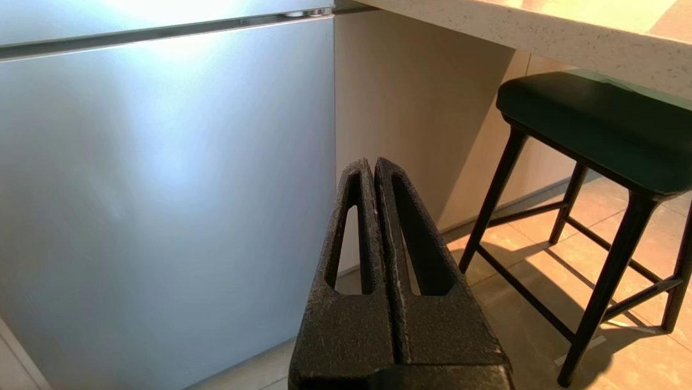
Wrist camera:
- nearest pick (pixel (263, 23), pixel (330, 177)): Pixel (263, 23).
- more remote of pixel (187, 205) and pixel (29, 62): Pixel (187, 205).
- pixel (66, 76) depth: 53.1 cm.
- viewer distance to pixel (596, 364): 106.7 cm.
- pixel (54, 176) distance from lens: 58.5 cm.
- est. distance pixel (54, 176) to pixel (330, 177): 47.1 cm.
